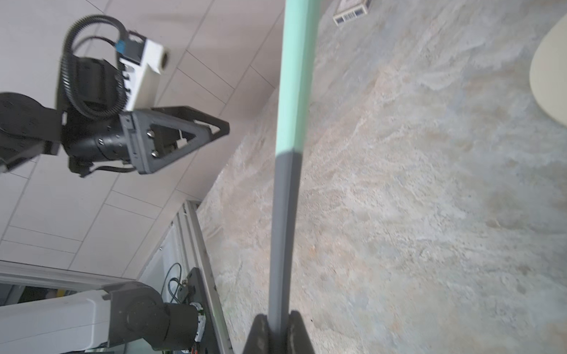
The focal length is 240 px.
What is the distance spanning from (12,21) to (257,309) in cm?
57.1

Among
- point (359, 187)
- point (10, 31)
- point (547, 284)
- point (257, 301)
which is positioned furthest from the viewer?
point (10, 31)

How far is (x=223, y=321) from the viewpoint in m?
0.390

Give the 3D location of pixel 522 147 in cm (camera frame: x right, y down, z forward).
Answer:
(19.5, -2.2, 20.6)

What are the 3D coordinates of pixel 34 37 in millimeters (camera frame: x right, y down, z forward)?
(-417, -218, 399)

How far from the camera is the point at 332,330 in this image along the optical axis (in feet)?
0.845

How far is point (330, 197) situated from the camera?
12.75 inches

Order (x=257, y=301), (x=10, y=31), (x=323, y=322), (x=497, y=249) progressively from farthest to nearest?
(x=10, y=31) → (x=257, y=301) → (x=323, y=322) → (x=497, y=249)

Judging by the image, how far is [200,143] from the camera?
0.963ft

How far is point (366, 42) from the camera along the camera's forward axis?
388 millimetres

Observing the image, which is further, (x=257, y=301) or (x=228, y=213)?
(x=228, y=213)

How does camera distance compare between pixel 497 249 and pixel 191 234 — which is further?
pixel 191 234

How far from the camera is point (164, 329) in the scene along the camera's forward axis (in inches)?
14.12

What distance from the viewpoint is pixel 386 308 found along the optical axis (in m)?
0.231

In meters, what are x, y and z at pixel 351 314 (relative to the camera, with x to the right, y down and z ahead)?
(0.070, 0.134, 0.250)

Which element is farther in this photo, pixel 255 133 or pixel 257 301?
pixel 255 133

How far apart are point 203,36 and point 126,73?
0.255 meters

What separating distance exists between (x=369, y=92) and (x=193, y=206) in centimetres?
49.8

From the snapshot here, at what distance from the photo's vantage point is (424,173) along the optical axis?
253mm

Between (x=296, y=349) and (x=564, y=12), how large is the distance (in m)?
0.337

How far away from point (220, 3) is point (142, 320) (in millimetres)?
549

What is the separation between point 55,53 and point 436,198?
618mm

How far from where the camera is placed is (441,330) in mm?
198
